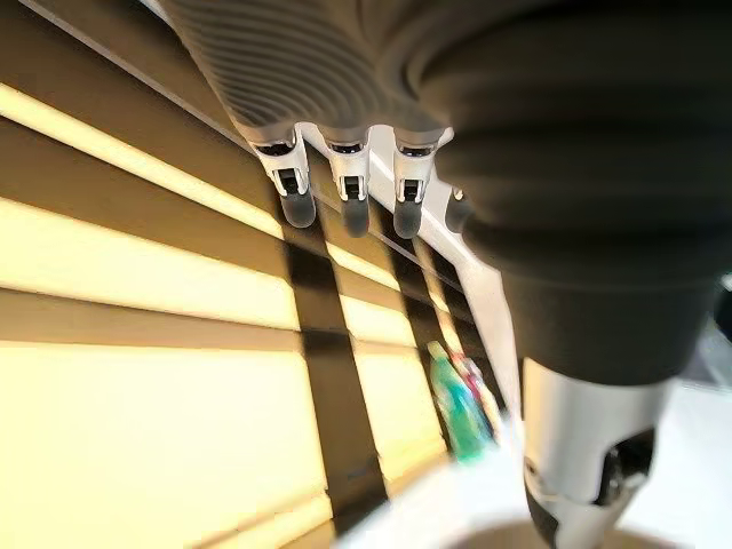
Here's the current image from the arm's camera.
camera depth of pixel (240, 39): 6.8 centimetres
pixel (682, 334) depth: 6.2 centimetres
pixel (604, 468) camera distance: 7.6 centimetres
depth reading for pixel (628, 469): 7.6 centimetres
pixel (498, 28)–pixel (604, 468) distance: 8.4 centimetres
